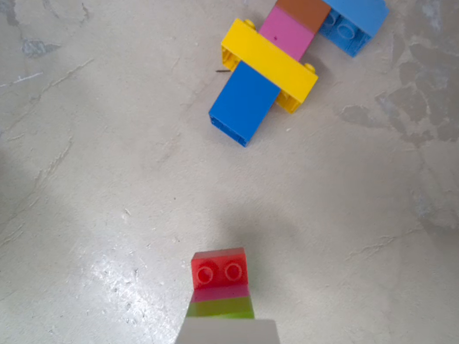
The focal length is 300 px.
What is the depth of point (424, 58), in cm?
22.3
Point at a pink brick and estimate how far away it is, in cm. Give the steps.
Position in the image: (281, 29)
Edges: (266, 18), (307, 47)
Apparent size = √((307 - 266)² + (47 - 18)²) = 50 px
True size ≈ 3.2 cm
Distance = focal length × true size / apparent size = 300 × 3.2 / 50 = 19.2 cm
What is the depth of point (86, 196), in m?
0.23
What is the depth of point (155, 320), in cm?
23.0
